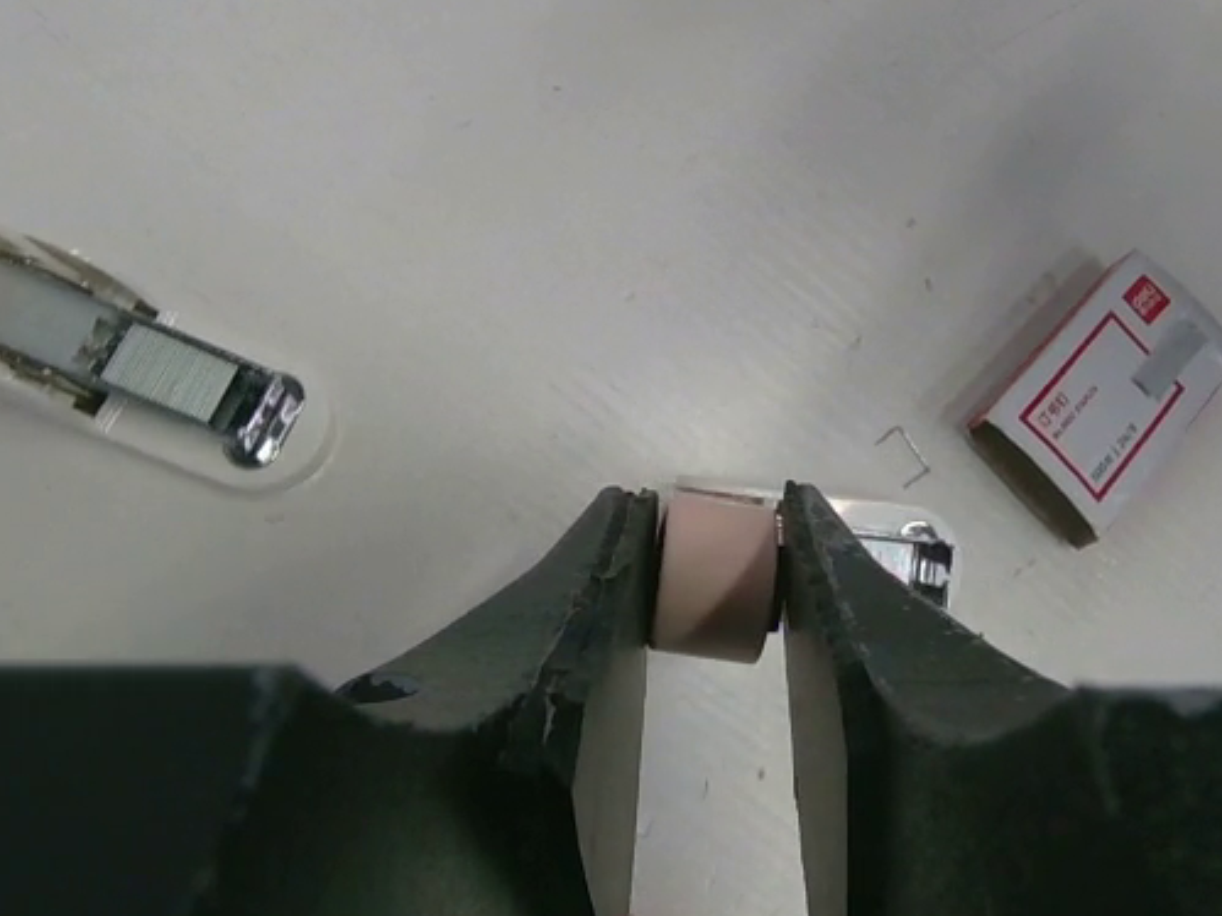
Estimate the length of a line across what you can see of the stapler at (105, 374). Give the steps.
True size: about 2.7 cm
Endpoints: (80, 428), (141, 297)
Size in pixels = sqrt((141 - 80)^2 + (428 - 297)^2) = 145 px
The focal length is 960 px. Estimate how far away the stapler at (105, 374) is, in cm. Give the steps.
Depth = focal length * true size / size in pixels = 960 * 2.7 / 145 = 17.9 cm
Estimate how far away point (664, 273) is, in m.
0.221
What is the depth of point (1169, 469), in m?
0.241
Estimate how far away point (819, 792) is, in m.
0.094
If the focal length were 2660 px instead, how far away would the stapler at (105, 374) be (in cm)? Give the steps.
Depth = focal length * true size / size in pixels = 2660 * 2.7 / 145 = 49.5 cm
